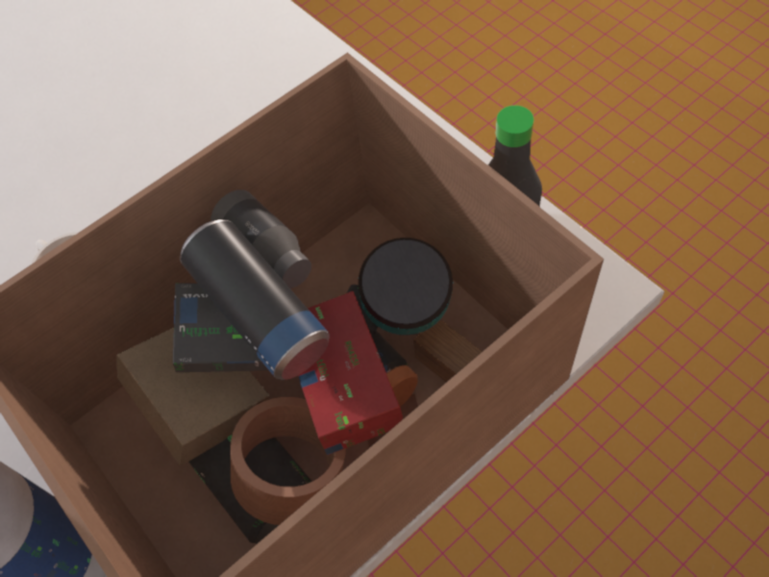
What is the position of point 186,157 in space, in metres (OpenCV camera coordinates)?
(-0.236, -0.156, 0.972)

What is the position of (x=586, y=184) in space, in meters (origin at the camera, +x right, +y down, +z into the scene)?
(0.428, -0.221, 1.732)

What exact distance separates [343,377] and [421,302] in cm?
10.9

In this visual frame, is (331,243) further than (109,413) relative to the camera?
Yes

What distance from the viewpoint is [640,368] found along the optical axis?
151.4 cm

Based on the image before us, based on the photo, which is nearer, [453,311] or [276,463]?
[276,463]

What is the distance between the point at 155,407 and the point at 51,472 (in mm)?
127

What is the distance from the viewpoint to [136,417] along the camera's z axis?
2.642 feet

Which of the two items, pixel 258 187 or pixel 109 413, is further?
pixel 109 413

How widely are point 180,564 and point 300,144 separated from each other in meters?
0.40

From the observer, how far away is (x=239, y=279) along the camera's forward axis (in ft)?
2.06

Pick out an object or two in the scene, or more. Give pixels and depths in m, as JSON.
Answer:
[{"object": "bottle", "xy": [264, 235], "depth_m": 0.677}, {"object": "box", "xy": [186, 397], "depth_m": 0.684}]

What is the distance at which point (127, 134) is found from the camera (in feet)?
3.27

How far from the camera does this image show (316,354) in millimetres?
638

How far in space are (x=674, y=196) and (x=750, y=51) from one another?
46.5 cm

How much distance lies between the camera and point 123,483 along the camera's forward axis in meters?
0.77

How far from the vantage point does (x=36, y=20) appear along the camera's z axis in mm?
1113

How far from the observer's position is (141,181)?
37.73 inches
